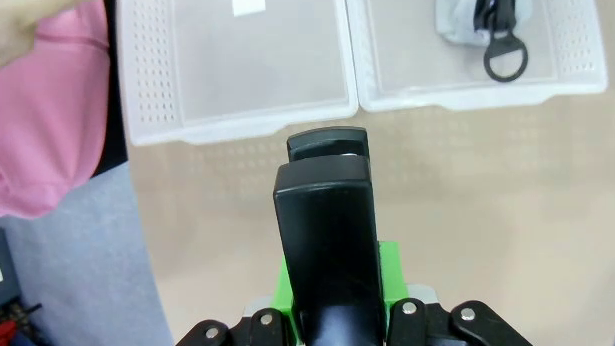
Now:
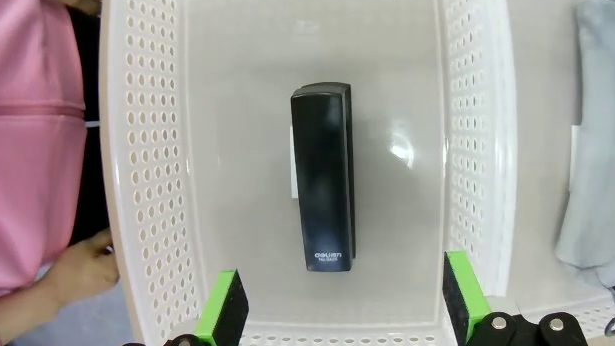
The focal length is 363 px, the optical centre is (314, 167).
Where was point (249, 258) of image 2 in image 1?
[209, 65]
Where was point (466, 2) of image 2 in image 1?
out of view
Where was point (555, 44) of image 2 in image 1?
out of view
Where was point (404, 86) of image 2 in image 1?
out of view
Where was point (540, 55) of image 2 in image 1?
out of view
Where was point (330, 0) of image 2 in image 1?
out of view
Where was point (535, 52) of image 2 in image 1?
out of view
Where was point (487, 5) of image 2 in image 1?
out of view
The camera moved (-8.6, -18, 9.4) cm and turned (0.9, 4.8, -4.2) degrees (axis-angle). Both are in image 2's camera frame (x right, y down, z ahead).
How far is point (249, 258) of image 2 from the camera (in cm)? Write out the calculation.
In image 1: (209, 65)
Lens distortion: too large to triangulate
Depth ~ 26.3 cm
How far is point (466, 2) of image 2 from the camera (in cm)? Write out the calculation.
In image 1: out of view, so can't triangulate
Depth ~ 18.1 cm
